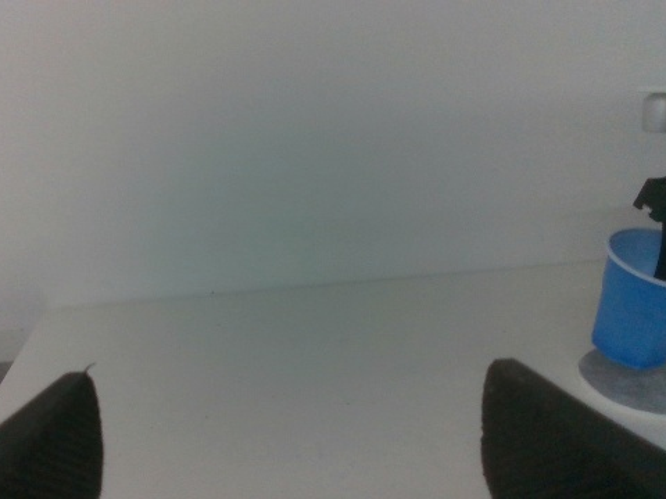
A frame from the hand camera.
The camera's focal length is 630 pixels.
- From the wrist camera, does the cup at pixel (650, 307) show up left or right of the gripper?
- Right!
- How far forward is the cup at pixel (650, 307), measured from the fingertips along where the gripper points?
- Around 27.4 cm forward.
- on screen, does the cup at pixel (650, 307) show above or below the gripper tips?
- The cup at pixel (650, 307) appears above the gripper tips in the frame.
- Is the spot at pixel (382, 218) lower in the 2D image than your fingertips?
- No.
